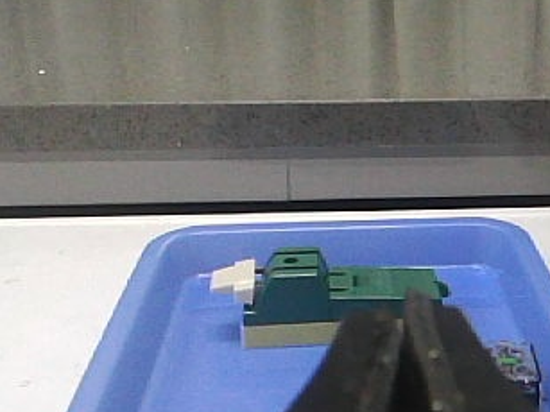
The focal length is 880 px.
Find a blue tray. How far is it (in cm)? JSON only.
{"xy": [174, 402], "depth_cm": 47.2}
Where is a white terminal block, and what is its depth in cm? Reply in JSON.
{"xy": [239, 276], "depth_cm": 52.5}
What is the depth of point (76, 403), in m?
0.427
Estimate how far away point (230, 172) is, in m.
0.723
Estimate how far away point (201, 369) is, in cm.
50.3
